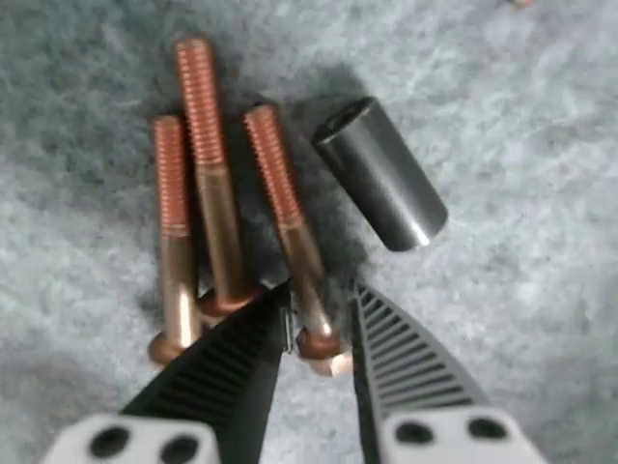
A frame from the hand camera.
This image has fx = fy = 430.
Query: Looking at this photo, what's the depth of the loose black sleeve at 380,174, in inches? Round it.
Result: Roughly 4 inches from the viewpoint.
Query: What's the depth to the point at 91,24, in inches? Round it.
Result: 4 inches or so.
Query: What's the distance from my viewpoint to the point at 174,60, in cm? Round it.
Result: Looks like 10 centimetres.
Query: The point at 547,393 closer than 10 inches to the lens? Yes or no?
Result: yes
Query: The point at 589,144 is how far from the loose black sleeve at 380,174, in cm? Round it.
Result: The distance is about 6 centimetres.
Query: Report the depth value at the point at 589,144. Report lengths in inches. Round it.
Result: Roughly 4 inches from the viewpoint.
